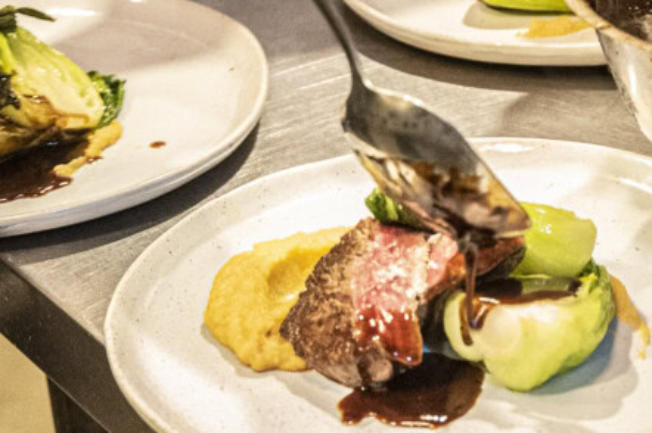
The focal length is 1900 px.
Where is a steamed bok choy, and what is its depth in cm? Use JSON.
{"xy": [5, 100], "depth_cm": 91.4}
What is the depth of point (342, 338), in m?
0.700
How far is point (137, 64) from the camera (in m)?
0.996
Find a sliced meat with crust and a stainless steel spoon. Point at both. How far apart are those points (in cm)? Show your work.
Sliced meat with crust: pixel (375, 299), depth ≈ 70.5 cm
Stainless steel spoon: pixel (399, 121), depth ≈ 70.7 cm
Offset in the image plane ≈ 6.7 cm
Depth offset = 70.7 - 70.5 = 0.2 cm
Total distance = sqrt(offset in the image plane^2 + depth offset^2) = sqrt(6.7^2 + 0.2^2) = 6.7 cm
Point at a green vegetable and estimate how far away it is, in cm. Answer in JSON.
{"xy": [536, 330], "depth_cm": 68.1}
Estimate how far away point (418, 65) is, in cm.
96.8
